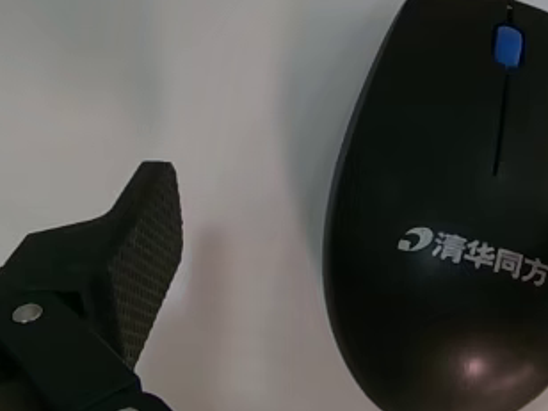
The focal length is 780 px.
The black mouse near (474, 203) is how far from the camera in cm? Answer: 15.9
Measure how much further back point (212, 177) is relative to point (2, 386). Answer in cm. Answer: 9.3
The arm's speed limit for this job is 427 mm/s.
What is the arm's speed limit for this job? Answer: The arm's speed limit is 427 mm/s.
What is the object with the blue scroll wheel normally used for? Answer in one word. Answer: Computing
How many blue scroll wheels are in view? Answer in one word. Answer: One
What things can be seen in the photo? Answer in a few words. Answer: A black computer mouse, a black gripper, a white surface
